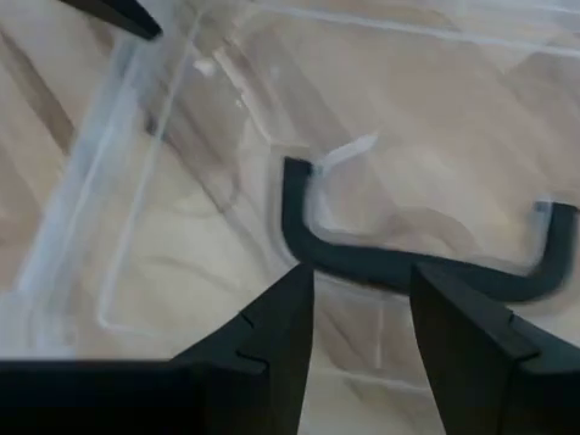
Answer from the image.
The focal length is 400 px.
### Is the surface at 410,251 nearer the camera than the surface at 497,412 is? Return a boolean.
false

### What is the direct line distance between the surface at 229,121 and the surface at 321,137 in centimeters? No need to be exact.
~4 cm

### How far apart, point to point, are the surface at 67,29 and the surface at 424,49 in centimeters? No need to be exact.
~16 cm

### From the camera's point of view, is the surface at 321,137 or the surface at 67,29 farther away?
the surface at 67,29

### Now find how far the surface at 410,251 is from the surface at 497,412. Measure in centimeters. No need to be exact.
~8 cm

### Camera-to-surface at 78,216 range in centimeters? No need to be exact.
~16 cm

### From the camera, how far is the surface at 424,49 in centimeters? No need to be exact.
~17 cm

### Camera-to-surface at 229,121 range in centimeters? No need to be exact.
~17 cm

